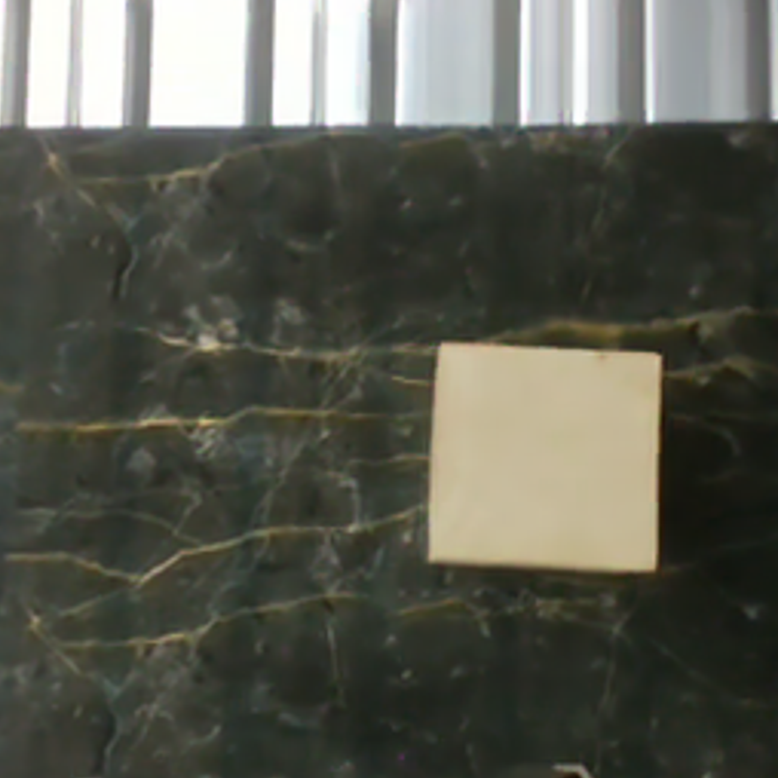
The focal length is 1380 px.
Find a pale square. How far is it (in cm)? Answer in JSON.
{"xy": [546, 457], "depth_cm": 36.8}
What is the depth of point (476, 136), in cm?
44.2
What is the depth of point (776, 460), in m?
0.424
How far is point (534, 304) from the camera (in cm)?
43.4
